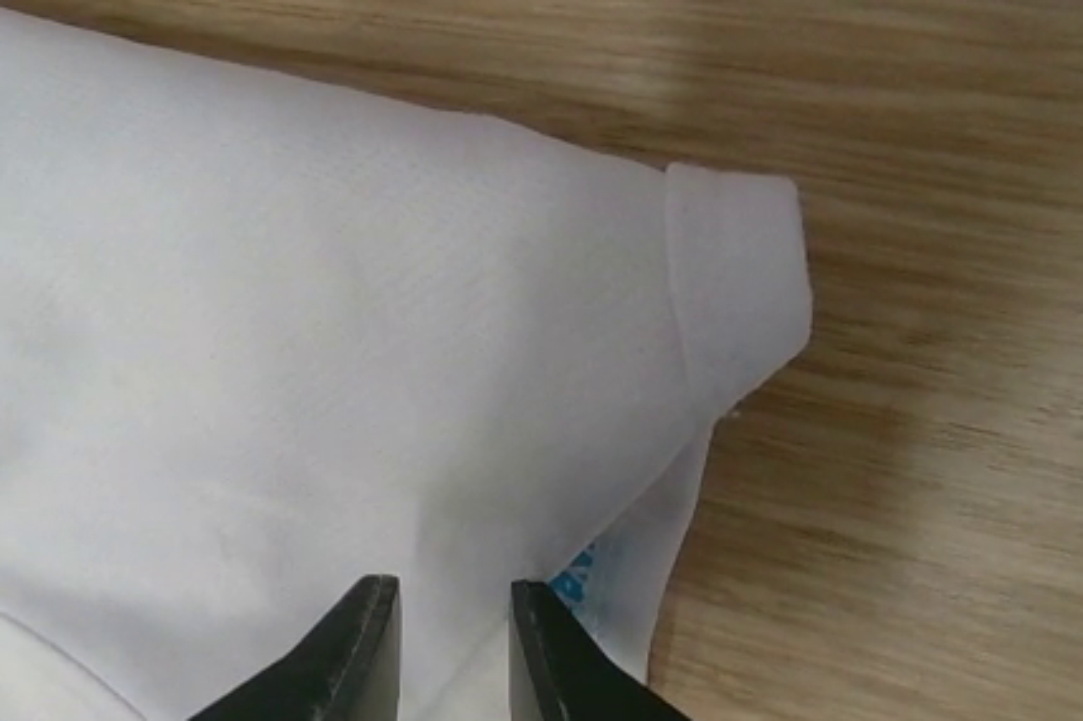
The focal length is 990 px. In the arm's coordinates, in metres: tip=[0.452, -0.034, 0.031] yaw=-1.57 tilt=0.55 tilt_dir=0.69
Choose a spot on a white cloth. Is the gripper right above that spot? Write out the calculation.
White cloth: pixel (77, 347)
Spot straight below the gripper: (475, 563)
Offset right in the picture: about -0.069 m
Offset up in the picture: about 0.029 m
Picture right, in the arm's axes = (cos(yaw), sin(yaw)) = (cos(-1.57), sin(-1.57)) = (0.001, -1.000)
Picture up, in the arm's axes = (-sin(yaw), cos(yaw)) = (1.000, 0.001)
Move = offset right * picture right + offset up * picture up = -0.069 * (0.001, -1.000) + 0.029 * (1.000, 0.001) = (0.029, 0.069) m
Target = tip + move = (0.452, -0.034) + (0.029, 0.069) = (0.481, 0.035) m
Length of the move = sqrt(0.029^2 + 0.069^2) = 0.075 m
Lined up (within 0.02 m)? 0.075 >= 0.02, so no
